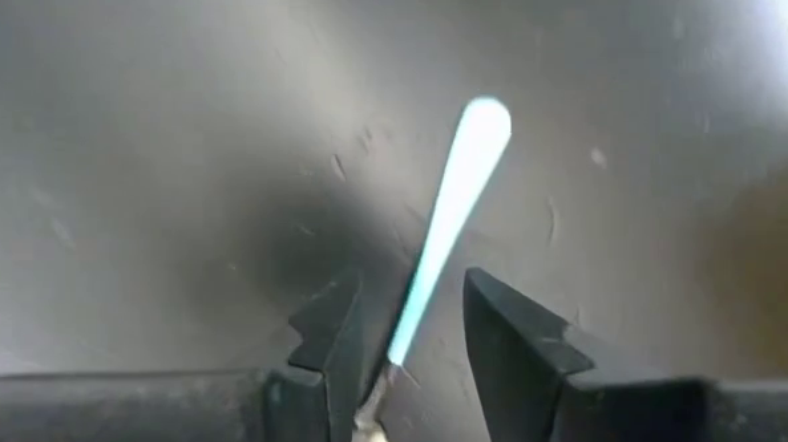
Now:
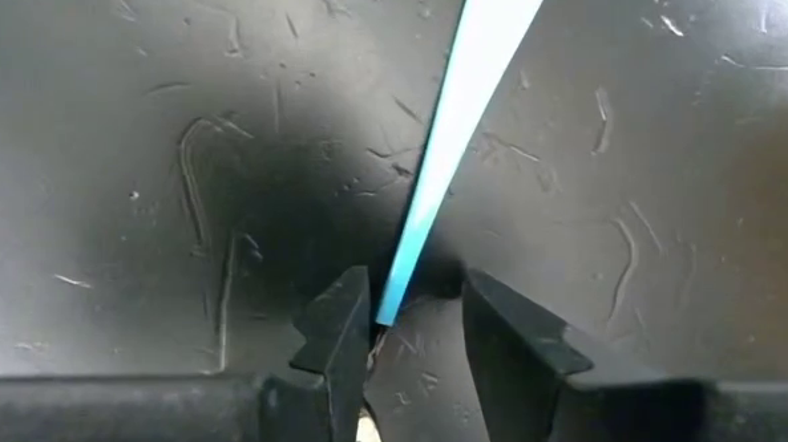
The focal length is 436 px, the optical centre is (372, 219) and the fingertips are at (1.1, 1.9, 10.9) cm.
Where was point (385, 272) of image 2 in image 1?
[399, 312]
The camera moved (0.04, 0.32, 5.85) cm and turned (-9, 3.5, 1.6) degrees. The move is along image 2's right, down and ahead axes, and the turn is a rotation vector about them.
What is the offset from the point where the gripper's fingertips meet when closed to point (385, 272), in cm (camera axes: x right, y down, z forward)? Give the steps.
Same point in image 1: (399, 312)
Lens distortion: too large to triangulate
Depth ≈ 10.6 cm
Right of the camera = (x - centre x) * depth / focal length = (385 - 372) * 10.6 / 436 = 0.3 cm
Down from the camera = (y - centre y) * depth / focal length = (272 - 219) * 10.6 / 436 = 1.3 cm
Offset = (right, down, depth) - fingertips = (0.3, 1.3, 10.6) - (1.1, 1.9, 10.9) = (-0.8, -0.6, -0.3) cm
Between the fingers? yes
